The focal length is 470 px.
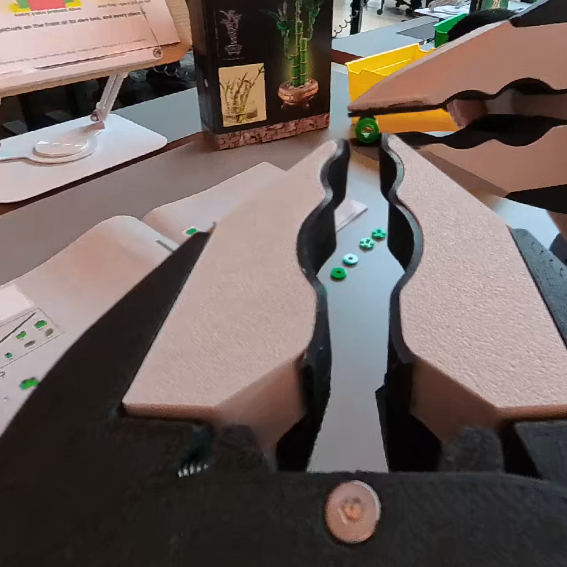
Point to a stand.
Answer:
(57,159)

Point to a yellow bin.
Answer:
(377, 71)

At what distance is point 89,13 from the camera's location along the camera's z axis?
1.740 ft

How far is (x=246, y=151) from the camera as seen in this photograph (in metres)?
0.675

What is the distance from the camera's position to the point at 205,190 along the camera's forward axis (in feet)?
1.965

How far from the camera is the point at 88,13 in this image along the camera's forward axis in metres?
0.530

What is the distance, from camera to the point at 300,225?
97 millimetres

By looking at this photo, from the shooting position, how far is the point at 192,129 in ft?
2.388

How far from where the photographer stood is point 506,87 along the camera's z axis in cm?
14.6

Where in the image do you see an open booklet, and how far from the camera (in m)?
[6,344], 0.433 m

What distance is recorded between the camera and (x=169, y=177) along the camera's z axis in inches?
24.43
